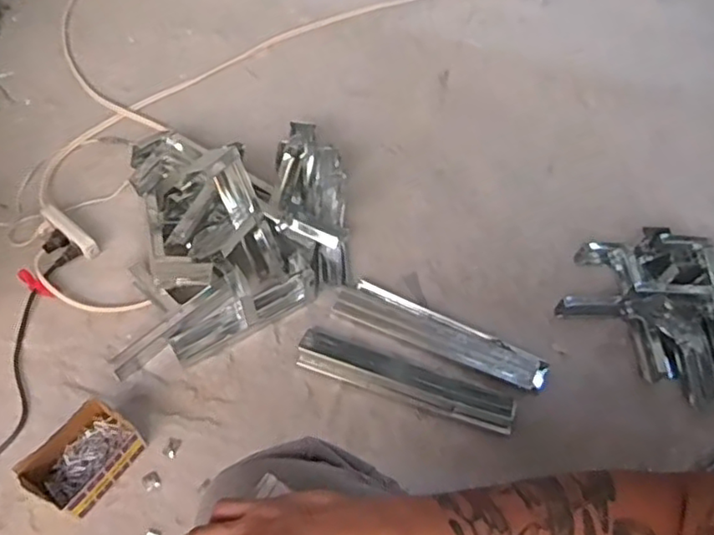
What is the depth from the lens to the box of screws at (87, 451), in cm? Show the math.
Edges: (39, 500), (122, 417)
Actual span across the view ≈ 15.7 cm
Span in the image = √((122 − 39)² + (500 − 417)²) = 117 px
Focal length ≈ 640 px
Distance = focal length × actual span / span in the image = 640 × 15.7 / 117 = 85.9 cm
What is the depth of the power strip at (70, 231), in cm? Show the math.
Edges: (44, 205), (97, 255)
Actual span across the view ≈ 11.8 cm
Span in the image = √((97 − 44)² + (255 − 205)²) = 73 px
Distance = focal length × actual span / span in the image = 640 × 11.8 / 73 = 103.5 cm
